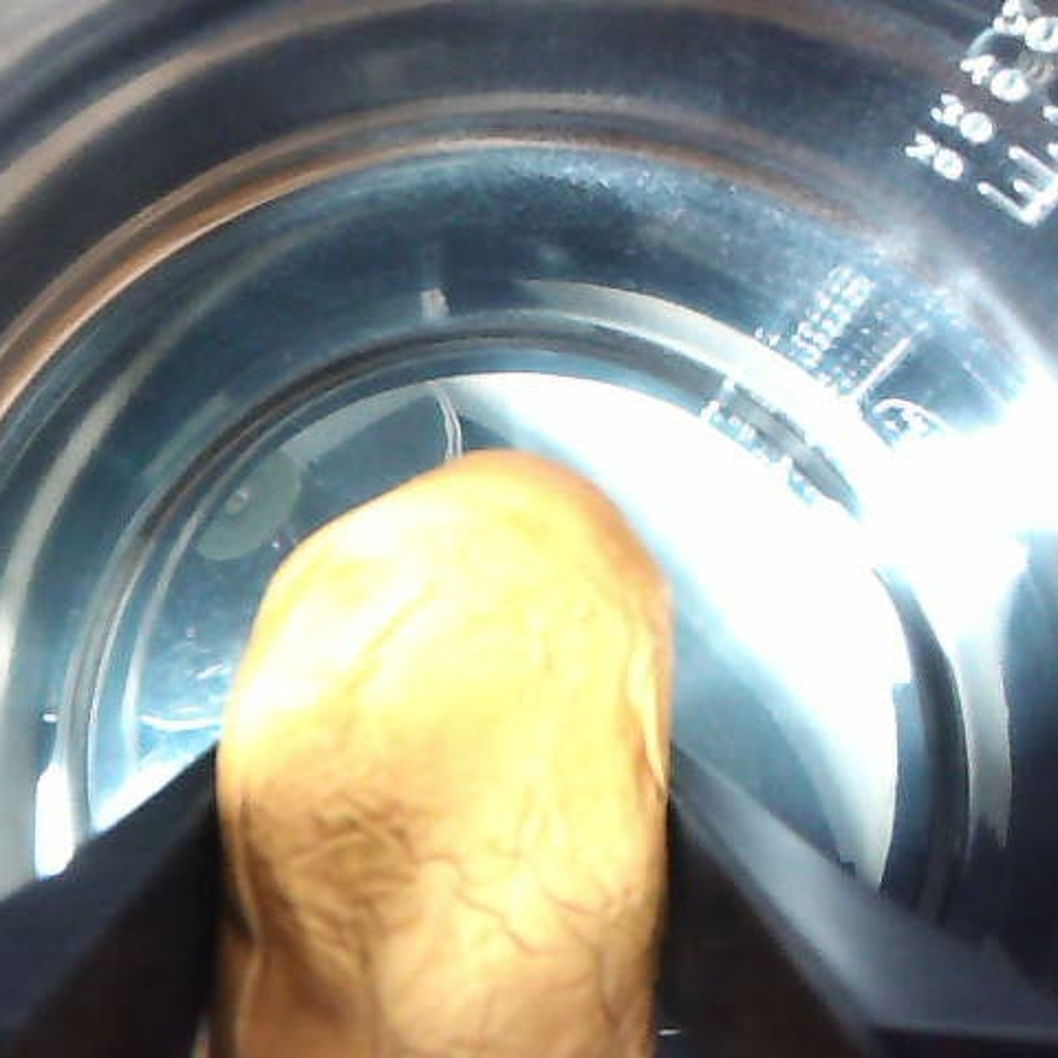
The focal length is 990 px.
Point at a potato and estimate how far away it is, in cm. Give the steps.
Pixel: (444, 761)
Opposite edges: (219, 751), (666, 762)
Size in pixels = √((666 − 219)² + (762 − 751)²) = 447 px
Actual size ≈ 4.3 cm
Distance = focal length × actual size / size in pixels = 990 × 4.3 / 447 = 9.5 cm
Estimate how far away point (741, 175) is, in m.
0.141
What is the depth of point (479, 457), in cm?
10.7
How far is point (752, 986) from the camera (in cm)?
8.7
